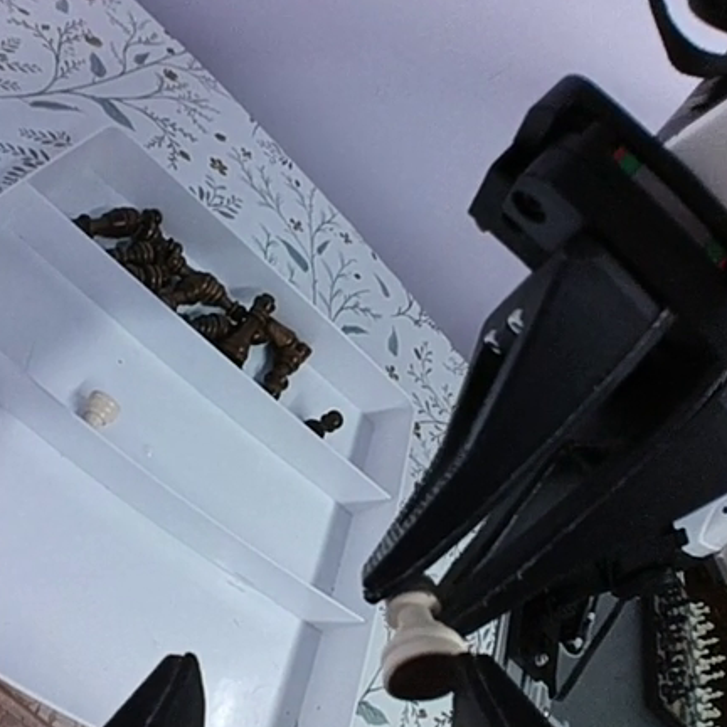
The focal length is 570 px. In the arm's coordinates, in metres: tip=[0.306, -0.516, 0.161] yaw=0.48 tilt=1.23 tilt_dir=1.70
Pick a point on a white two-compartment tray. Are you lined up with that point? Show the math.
White two-compartment tray: pixel (59, 549)
Spot straight below the gripper: (60, 700)
Error right in the image ≈ -0.011 m
Error up in the image ≈ 0.061 m
Image right, in the arm's axes = (cos(yaw), sin(yaw)) = (cos(0.48), sin(0.48)) = (0.887, 0.462)
Image up, in the arm's axes = (-sin(yaw), cos(yaw)) = (-0.462, 0.887)
Move = error right * image right + error up * image up = -0.011 * (0.887, 0.462) + 0.061 * (-0.462, 0.887) = (-0.038, 0.049) m
Target = tip + move = (0.306, -0.516) + (-0.038, 0.049) = (0.268, -0.467) m
Length of the move = sqrt((-0.038)^2 + 0.049^2) = 0.062 m
Lined up (within 0.02 m)? 0.062 >= 0.02, so no
